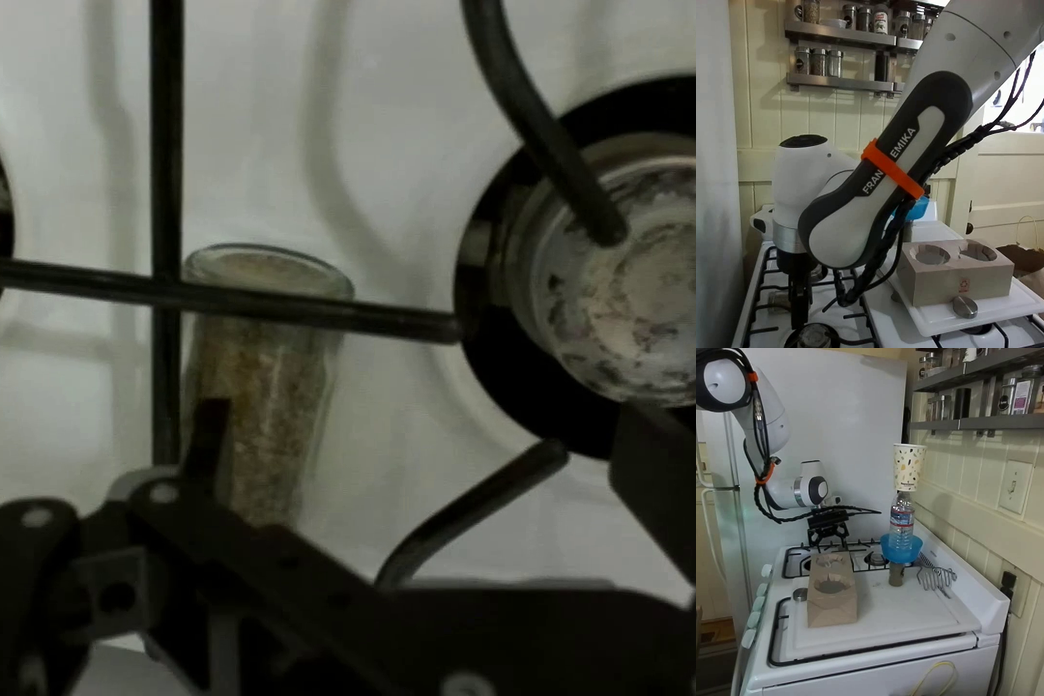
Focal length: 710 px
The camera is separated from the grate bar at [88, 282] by 15.0 cm.
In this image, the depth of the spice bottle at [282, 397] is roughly 17.1 cm.
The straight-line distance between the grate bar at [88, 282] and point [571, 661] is 11.6 cm.
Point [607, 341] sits 17.7 cm from the camera.
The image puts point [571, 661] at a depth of 8.6 cm.
